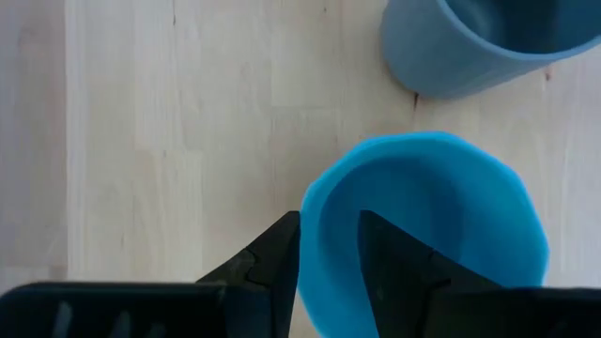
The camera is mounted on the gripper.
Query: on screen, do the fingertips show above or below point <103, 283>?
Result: above
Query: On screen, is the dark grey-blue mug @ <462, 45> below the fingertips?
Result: no
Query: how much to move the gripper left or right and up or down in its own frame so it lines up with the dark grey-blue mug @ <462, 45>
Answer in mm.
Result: right 54 millimetres, then up 62 millimetres
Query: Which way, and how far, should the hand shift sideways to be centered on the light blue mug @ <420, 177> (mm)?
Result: right 51 millimetres
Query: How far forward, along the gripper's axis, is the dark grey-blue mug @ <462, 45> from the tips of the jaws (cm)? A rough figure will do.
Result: ~4 centimetres
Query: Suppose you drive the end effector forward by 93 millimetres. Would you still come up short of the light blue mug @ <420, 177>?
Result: no
